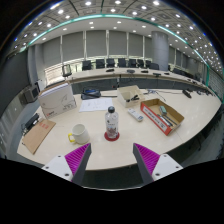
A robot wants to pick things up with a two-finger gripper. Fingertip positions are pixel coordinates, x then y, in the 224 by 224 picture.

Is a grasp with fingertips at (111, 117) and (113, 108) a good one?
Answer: Yes

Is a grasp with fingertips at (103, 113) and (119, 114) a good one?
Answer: Yes

